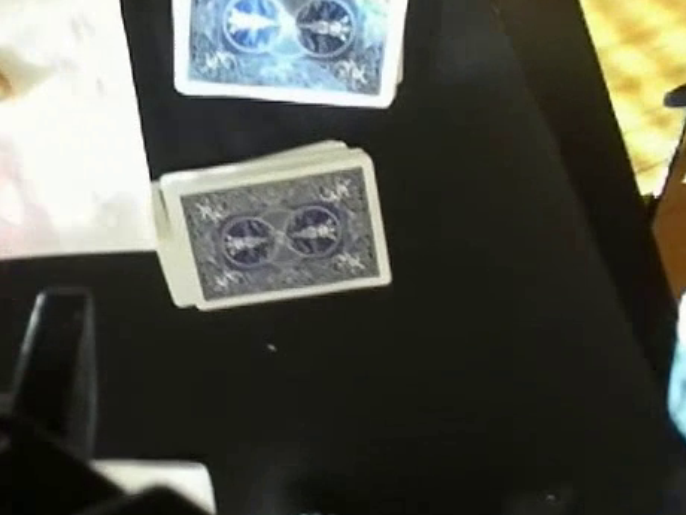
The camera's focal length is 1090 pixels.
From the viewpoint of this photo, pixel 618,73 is 1.222 meters away.
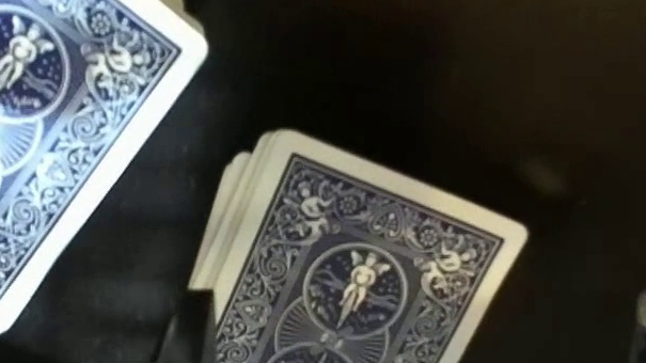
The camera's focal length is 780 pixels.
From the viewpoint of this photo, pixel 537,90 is 0.179 meters away.
